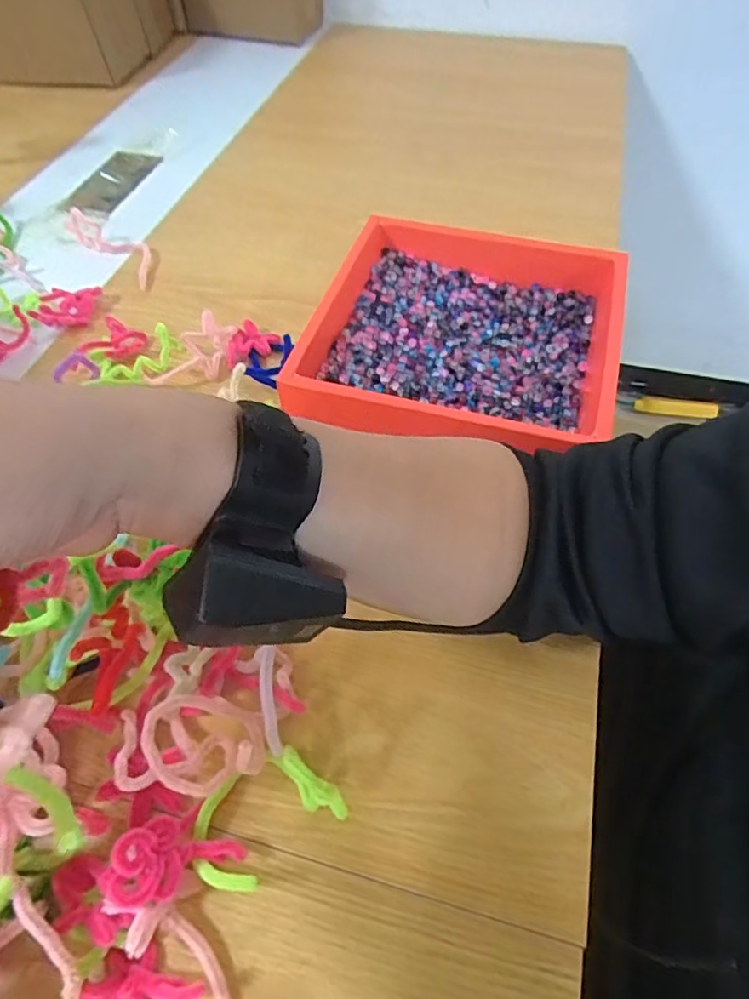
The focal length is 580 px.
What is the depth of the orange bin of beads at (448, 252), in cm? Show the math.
Edges: (282, 367), (615, 417)
Actual size: about 27.8 cm
Size in the image = sqrt((615 - 282)^2 + (417 - 367)^2) = 337 px
Distance from the camera = focal length * actual size / size in the image = 580 * 27.8 / 337 = 47.8 cm
